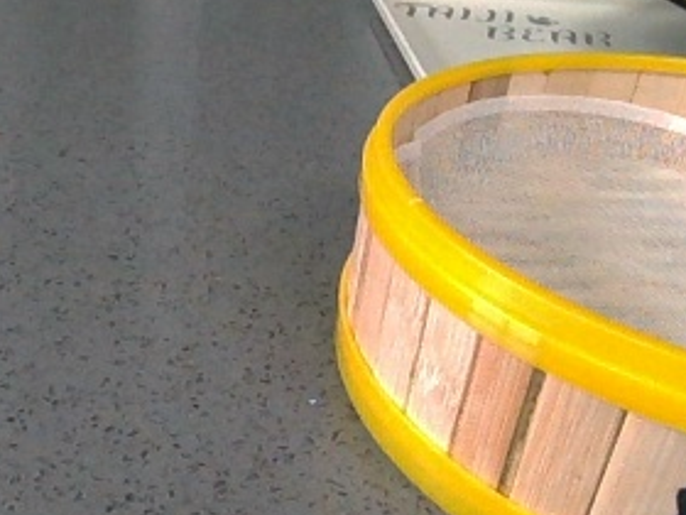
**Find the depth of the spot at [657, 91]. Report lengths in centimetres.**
About 38.9 cm from the camera.

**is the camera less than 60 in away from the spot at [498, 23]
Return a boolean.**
true

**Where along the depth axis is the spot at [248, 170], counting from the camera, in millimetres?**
The camera is 422 mm from the spot at [248, 170].

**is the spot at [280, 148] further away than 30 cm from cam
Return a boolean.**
true

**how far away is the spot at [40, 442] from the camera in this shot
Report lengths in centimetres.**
Its depth is about 25.1 cm.

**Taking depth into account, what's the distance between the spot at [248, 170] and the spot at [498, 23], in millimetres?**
About 320 mm apart.

